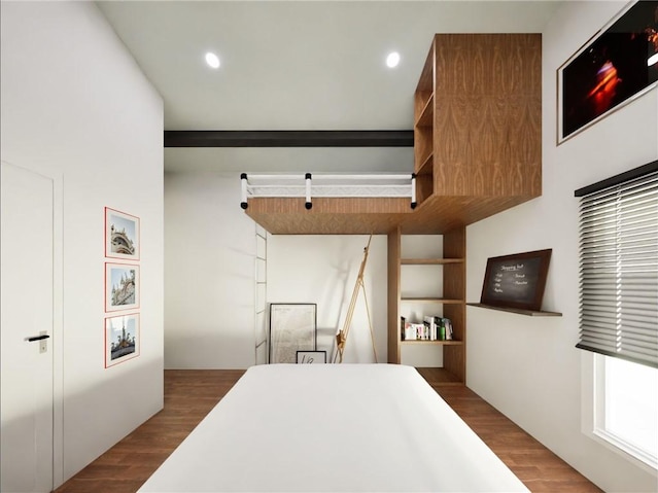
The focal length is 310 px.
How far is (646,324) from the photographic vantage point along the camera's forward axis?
4.91ft

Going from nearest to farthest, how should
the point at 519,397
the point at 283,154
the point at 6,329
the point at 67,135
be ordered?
the point at 6,329, the point at 67,135, the point at 519,397, the point at 283,154

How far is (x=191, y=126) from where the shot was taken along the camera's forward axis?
134 inches

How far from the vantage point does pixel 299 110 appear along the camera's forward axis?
3.12 meters

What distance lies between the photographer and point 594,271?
181cm

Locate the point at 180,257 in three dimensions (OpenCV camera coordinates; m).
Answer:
(-2.07, 0.16, 4.37)

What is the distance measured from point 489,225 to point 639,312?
1.61 meters

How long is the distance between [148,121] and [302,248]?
7.70 feet

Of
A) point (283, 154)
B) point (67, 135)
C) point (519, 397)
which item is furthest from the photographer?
point (283, 154)

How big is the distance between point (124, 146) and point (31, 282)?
1245mm

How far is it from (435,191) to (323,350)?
2.89 meters

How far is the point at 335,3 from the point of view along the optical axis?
2.06 m

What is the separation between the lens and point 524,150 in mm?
2285

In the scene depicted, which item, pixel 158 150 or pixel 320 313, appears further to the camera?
pixel 320 313

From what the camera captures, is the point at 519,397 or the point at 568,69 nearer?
the point at 568,69

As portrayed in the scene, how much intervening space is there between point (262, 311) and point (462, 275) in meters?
2.65

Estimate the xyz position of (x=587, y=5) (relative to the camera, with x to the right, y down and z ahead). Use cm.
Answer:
(156, -146, 189)

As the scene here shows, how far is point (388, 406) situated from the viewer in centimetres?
156

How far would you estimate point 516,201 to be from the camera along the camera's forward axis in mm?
2451

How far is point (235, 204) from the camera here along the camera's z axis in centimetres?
438

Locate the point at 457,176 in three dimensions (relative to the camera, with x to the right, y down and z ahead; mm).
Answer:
(933, -508, 2264)

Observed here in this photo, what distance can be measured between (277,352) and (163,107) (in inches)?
126

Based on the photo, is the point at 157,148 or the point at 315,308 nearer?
the point at 157,148
